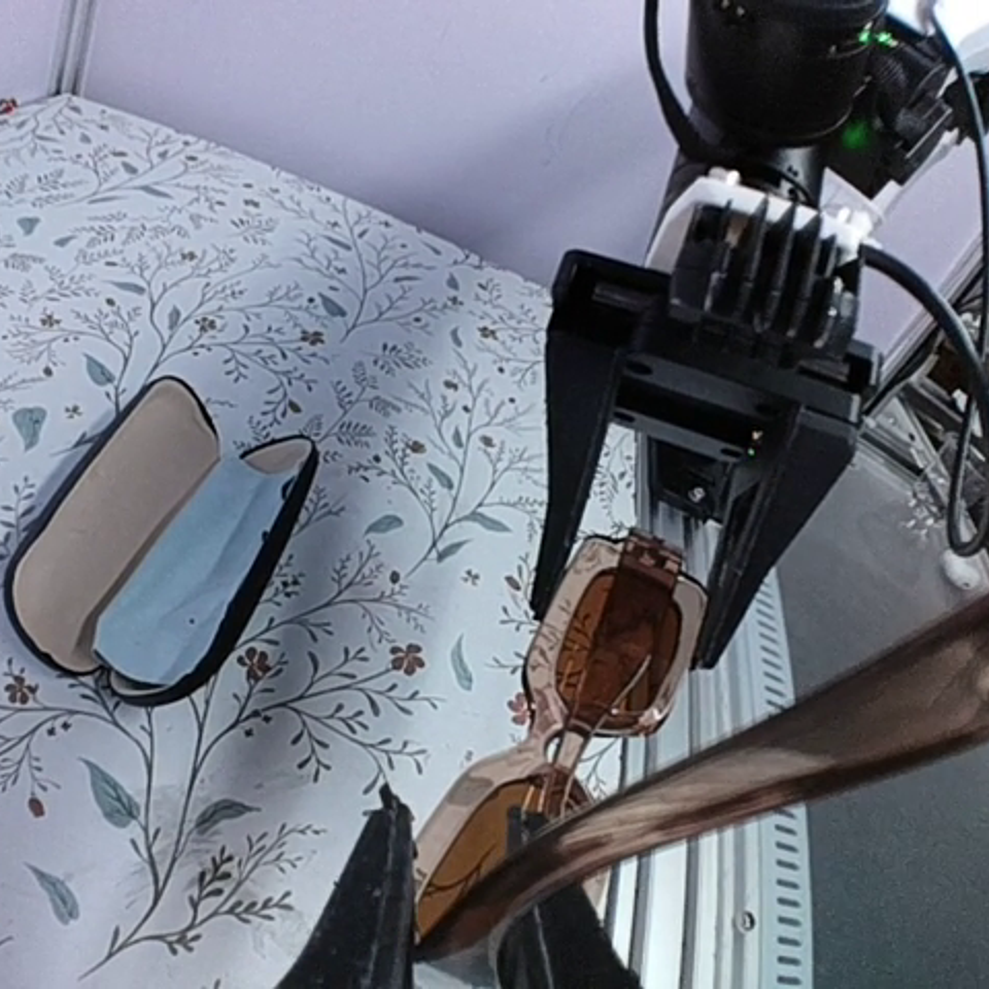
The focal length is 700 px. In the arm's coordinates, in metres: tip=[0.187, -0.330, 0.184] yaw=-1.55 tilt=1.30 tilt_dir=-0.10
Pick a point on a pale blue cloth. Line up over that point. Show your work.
Pale blue cloth: pixel (159, 623)
Going straight down, the gripper lands at: (268, 968)
Offset right in the picture ≈ -0.067 m
Offset up in the picture ≈ 0.123 m
Picture right, in the arm's axes = (cos(yaw), sin(yaw)) = (cos(-1.55), sin(-1.55)) = (0.021, -1.000)
Picture up, in the arm's axes = (-sin(yaw), cos(yaw)) = (1.000, 0.021)
Move = offset right × picture right + offset up × picture up = -0.067 × (0.021, -1.000) + 0.123 × (1.000, 0.021) = (0.122, 0.070) m
Target = tip + move = (0.187, -0.330) + (0.122, 0.070) = (0.309, -0.260) m
Length of the move = √(0.122² + 0.070²) = 0.141 m
Lined up already (within 0.02 m)? 0.141 ≥ 0.02, so no
